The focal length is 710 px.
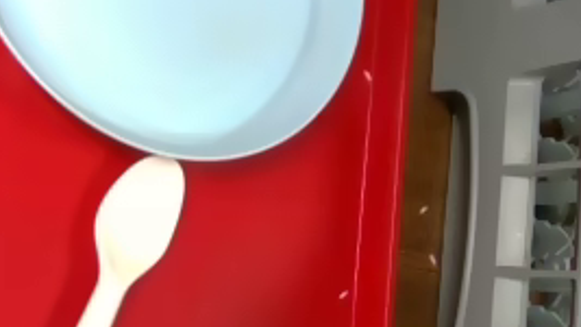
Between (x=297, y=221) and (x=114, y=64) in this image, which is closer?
(x=114, y=64)

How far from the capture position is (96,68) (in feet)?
0.977

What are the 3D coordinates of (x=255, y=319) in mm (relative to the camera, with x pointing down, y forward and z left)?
(74, 329, 16)

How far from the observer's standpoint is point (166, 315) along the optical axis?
0.305 m

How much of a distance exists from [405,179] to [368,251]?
0.168 ft

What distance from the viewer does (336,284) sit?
35.8cm

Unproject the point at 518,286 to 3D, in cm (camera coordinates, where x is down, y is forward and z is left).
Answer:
(6.2, 34.7, -11.5)

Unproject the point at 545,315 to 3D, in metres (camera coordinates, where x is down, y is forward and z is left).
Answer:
(0.074, 0.335, -0.125)

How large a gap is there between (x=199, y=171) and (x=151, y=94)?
0.039 meters

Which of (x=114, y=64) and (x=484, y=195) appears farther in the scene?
(x=484, y=195)

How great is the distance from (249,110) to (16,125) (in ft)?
0.340

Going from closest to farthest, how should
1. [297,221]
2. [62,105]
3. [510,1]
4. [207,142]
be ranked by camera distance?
[62,105] → [207,142] → [297,221] → [510,1]

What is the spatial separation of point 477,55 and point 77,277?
9.44 inches

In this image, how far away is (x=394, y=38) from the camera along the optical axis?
38.7 centimetres

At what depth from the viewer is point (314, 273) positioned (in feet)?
1.151

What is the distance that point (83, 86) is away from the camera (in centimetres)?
29.2

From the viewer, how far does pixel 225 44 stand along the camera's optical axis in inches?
13.13

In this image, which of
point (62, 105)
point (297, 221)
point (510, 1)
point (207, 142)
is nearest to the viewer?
point (62, 105)

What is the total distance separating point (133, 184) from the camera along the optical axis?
0.293 m

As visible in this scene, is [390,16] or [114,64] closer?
[114,64]

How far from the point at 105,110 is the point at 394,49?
6.51 inches

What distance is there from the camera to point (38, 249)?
0.278 meters

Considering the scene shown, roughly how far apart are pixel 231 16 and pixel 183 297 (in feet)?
0.431
